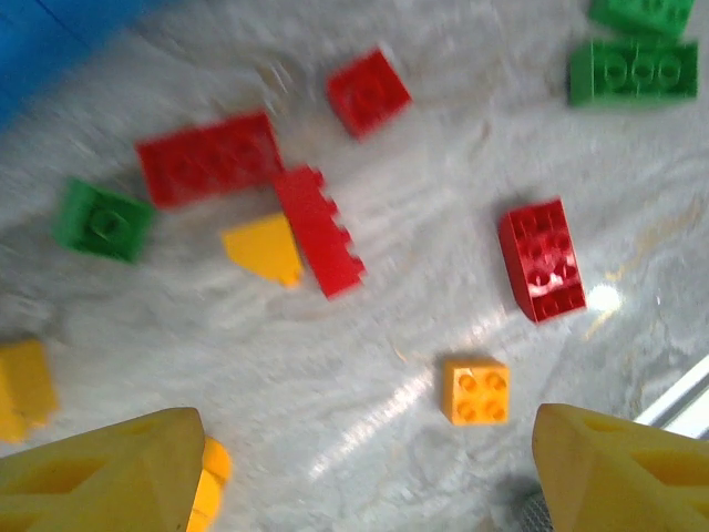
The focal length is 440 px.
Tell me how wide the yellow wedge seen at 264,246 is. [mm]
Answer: 27 mm
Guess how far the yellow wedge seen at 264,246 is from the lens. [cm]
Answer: 20.4 cm
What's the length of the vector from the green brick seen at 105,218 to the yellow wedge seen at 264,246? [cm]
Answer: 7.7 cm
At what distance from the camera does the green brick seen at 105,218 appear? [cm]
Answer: 20.5 cm
